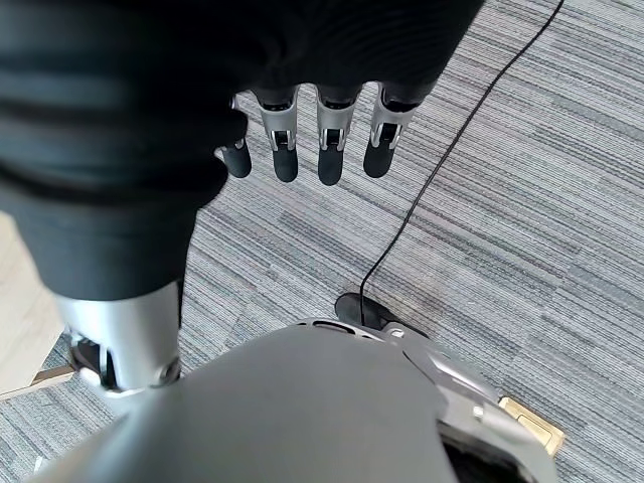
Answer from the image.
- Which has the larger distance to the camera, pixel <247, 407> or pixel <27, 301>?
- pixel <27, 301>
- Work out how far pixel <347, 443> is from the camera's viewpoint. I need it in inches. Round it.
- 3 inches
- Could you estimate how far pixel <399, 430> is from the camera, in inches? Round it.
- 3 inches
- From the camera, how far is pixel <524, 374>, in inches? Round it.
- 21 inches
